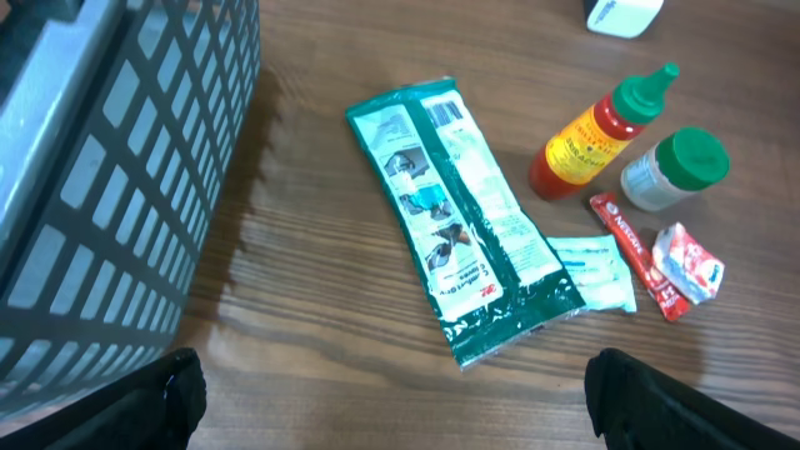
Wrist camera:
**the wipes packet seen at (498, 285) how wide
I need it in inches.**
I'd say 4.8 in.

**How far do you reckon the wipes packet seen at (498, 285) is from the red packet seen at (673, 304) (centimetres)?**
I get 20.9 cm.

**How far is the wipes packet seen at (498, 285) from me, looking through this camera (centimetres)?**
Around 37.7 cm.

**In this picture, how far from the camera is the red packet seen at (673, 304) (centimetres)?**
Looks like 42.9 cm.

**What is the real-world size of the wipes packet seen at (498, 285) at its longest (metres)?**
My estimate is 0.293 m.

